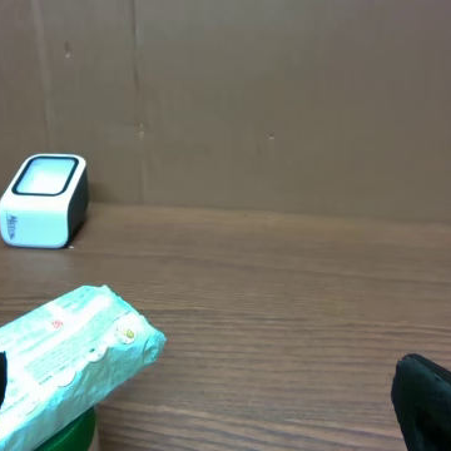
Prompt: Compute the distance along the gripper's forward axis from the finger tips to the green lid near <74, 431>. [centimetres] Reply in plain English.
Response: The approach depth from the fingertips to the green lid near <74, 431> is about 6.4 centimetres.

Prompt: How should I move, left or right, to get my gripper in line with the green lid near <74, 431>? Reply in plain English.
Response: The side of the gripper that the green lid near <74, 431> is on is the left.

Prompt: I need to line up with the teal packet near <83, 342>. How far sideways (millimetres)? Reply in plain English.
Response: To be in line with the teal packet near <83, 342>, the fingertips should slide 60 millimetres to the left.

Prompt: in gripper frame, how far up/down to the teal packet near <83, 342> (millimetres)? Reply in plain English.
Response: The TCP, moving up or down in gripper coordinates to center on the teal packet near <83, 342>, needs to go 69 millimetres down.

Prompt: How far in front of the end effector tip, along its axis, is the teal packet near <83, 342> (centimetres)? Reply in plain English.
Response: The axial distance from the jaws to the teal packet near <83, 342> is 9.0 centimetres.

